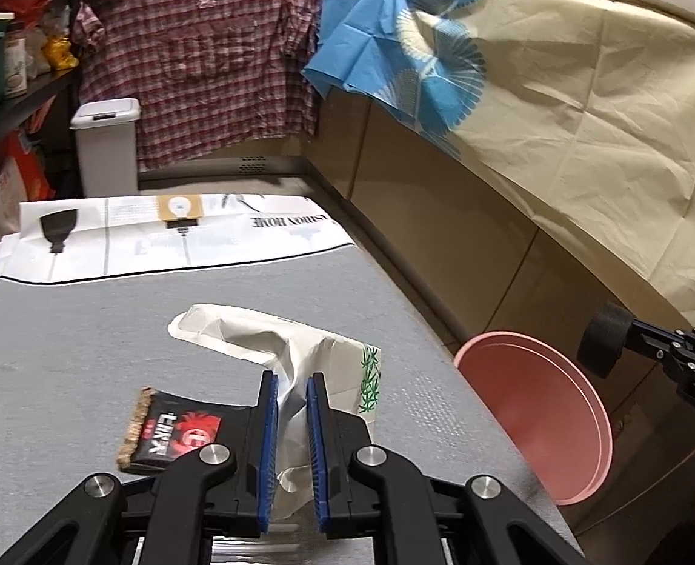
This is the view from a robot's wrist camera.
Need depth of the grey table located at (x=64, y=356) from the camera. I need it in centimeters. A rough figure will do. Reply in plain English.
Along the camera's viewing axis, the grey table located at (x=64, y=356) is 25 centimeters out.

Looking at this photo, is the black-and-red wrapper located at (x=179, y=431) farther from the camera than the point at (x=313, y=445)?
yep

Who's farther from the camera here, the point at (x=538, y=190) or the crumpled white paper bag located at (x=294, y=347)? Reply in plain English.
Of the point at (x=538, y=190) and the crumpled white paper bag located at (x=294, y=347), the more distant from the viewpoint is the point at (x=538, y=190).

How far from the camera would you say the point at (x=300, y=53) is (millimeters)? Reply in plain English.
From the viewpoint of this photo, the point at (x=300, y=53) is 1043 millimeters away.

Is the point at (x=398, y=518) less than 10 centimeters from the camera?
yep

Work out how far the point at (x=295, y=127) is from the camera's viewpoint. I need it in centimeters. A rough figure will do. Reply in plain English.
Relative to the camera, the point at (x=295, y=127) sits at a depth of 125 centimeters.

